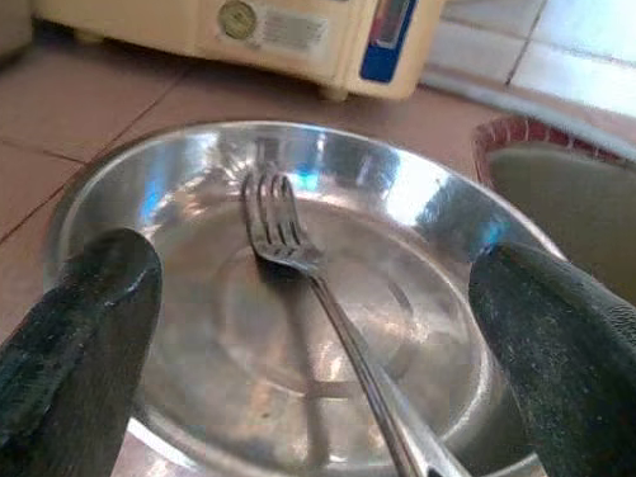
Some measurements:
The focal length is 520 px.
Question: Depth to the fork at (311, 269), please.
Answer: Roughly 190 mm.

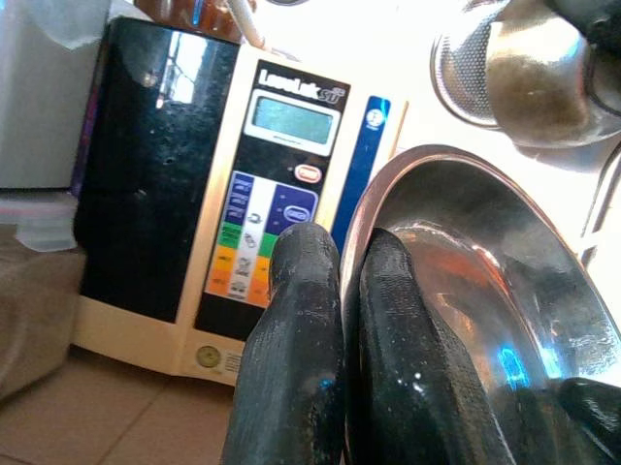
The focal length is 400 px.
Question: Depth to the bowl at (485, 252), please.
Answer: Roughly 199 mm.

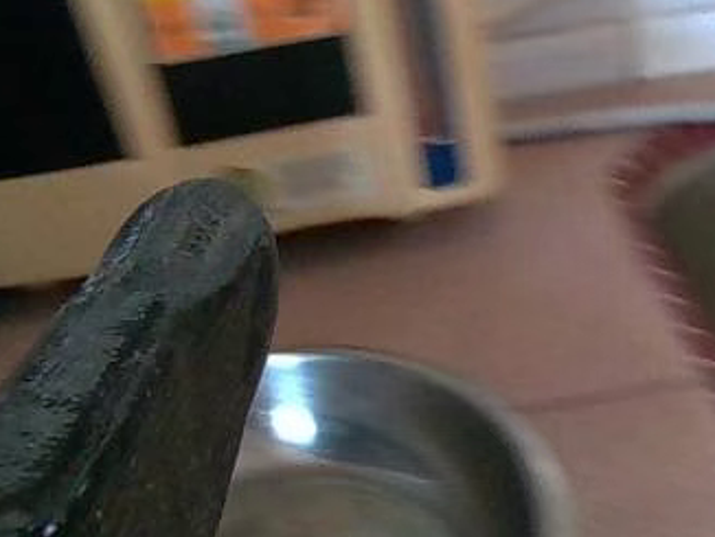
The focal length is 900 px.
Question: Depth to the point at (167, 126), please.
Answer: Roughly 331 mm.

